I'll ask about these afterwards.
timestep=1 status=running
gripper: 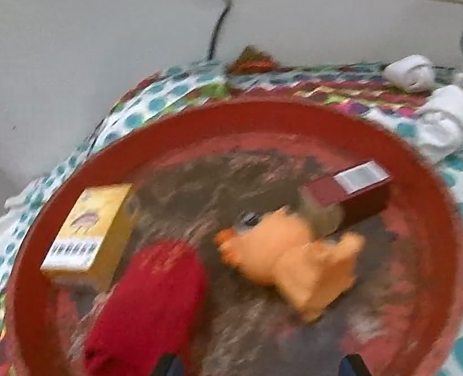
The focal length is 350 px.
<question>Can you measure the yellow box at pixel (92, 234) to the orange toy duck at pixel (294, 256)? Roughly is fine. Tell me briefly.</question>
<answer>15 cm or so.</answer>
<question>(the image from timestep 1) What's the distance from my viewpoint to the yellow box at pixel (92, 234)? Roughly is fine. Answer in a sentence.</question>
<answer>It's about 24 cm away.</answer>
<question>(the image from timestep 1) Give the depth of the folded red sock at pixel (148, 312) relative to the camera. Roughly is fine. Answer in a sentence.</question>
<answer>Its depth is about 16 cm.</answer>
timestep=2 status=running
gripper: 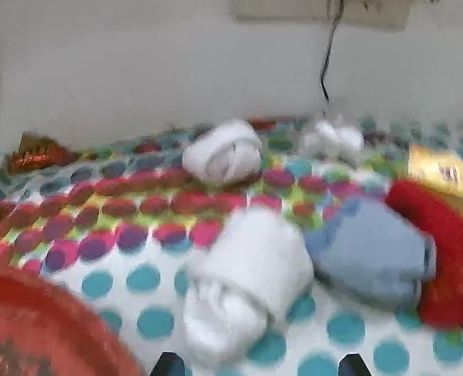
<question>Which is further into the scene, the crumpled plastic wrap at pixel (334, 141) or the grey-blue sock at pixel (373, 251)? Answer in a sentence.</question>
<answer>The crumpled plastic wrap, it's more distant.</answer>
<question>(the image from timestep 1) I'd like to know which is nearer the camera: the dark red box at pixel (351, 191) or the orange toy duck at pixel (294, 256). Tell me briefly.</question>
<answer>Closer: the orange toy duck</answer>
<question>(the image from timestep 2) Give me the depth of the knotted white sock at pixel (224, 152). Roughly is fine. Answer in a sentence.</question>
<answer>It's 26 cm away.</answer>
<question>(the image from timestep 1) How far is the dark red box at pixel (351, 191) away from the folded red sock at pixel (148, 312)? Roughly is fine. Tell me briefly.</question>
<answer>About 15 cm, straight-line.</answer>
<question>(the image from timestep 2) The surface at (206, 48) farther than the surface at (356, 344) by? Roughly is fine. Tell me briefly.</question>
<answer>Roughly 14 cm.</answer>
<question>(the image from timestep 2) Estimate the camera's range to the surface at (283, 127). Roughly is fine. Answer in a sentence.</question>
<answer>I'd estimate 35 cm.</answer>
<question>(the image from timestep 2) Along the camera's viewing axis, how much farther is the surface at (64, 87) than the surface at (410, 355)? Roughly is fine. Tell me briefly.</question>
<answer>Looks like 15 cm.</answer>
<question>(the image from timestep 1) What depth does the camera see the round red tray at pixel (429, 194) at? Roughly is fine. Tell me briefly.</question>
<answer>21 cm, roughly.</answer>
